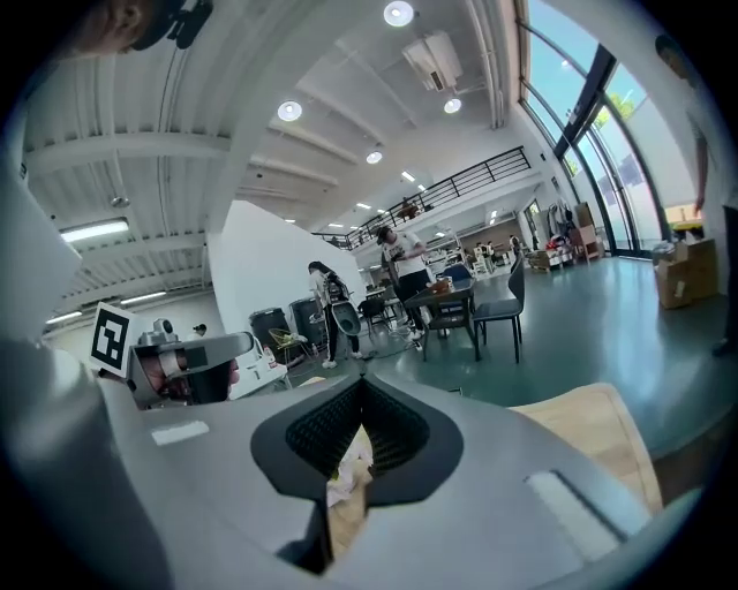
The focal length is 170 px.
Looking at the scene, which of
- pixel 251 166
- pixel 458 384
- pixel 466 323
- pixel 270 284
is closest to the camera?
pixel 458 384

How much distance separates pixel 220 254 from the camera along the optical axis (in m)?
2.071

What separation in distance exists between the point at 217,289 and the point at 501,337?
11.455ft

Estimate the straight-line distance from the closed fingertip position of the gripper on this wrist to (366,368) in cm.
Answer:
202.0

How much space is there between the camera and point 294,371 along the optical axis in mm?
2421

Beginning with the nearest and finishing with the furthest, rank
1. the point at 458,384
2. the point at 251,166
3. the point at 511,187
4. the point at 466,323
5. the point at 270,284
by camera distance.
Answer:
1. the point at 458,384
2. the point at 466,323
3. the point at 270,284
4. the point at 511,187
5. the point at 251,166

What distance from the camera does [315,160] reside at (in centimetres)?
569.4

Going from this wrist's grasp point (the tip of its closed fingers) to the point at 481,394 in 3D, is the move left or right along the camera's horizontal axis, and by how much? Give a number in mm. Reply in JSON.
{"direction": "right", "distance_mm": 753}

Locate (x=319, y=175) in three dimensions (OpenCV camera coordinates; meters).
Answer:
(-1.962, -4.808, 6.429)

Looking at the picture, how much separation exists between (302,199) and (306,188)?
0.849m

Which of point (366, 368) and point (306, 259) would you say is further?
point (306, 259)

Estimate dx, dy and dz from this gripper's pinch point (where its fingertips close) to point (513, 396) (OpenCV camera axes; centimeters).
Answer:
(89.4, 59.2, 66.9)

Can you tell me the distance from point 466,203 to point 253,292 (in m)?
6.148

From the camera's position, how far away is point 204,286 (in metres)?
3.758

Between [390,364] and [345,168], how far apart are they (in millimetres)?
7751

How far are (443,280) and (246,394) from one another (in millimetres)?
1955

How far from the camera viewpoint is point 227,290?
82.32 inches

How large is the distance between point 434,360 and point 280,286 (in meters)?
3.018

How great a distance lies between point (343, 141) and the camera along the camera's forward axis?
16.580 feet

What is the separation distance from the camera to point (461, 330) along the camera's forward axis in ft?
6.652

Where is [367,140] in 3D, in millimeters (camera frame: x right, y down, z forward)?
(11, -5459, 5186)

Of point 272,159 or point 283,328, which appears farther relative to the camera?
point 272,159

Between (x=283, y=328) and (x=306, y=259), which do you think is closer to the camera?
(x=283, y=328)

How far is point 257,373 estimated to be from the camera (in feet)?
3.976

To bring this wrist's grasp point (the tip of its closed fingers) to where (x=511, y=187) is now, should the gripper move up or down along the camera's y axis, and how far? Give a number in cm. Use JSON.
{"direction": "up", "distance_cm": 309.3}

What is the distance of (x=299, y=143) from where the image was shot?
15.385 ft

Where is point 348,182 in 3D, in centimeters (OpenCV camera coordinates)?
(-81.6, -486.4, 713.4)
